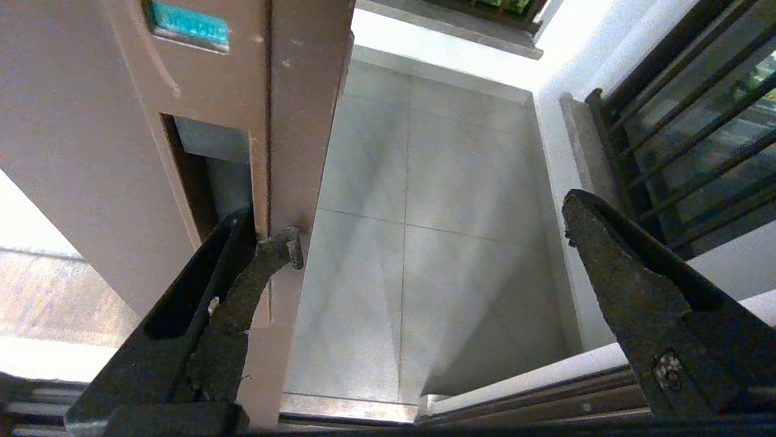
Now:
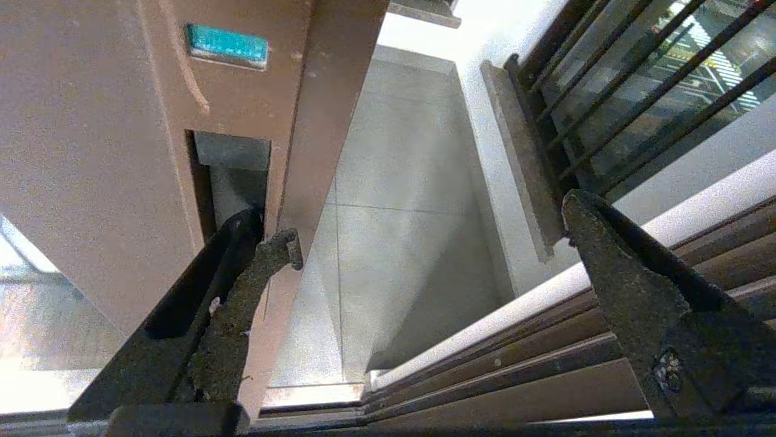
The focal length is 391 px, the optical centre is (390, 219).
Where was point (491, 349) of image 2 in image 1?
[577, 393]
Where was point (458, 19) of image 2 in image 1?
[540, 51]
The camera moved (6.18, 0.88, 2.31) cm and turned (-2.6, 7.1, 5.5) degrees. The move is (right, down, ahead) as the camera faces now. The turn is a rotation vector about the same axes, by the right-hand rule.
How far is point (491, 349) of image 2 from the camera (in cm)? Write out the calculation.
Same point in image 1: (577, 393)
Lens distortion: small
With the camera's turn undone = (577, 393) rotated by (2.6, -7.1, -5.5) degrees = (532, 349)
Parallax in x = 532 - 491 = 41 px
Pixels from centre = 532 - 390 = 142 px
Depth = (focal length · move right - pixels from centre · move ahead) / parallax = (391 · 6.18 - 142 · 2.31) / 41 = (2416.38 - 328.02) / 41 = 2088.36 / 41 = 50.9 cm
